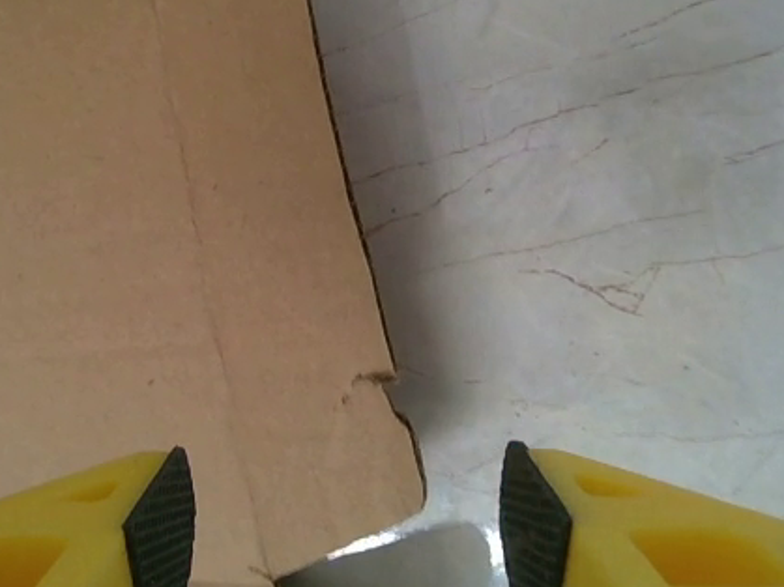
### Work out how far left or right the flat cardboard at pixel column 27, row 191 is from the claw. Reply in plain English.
0.080 meters to the left, roughly.

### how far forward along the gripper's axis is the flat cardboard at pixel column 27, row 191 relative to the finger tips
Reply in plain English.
About 0.102 meters.

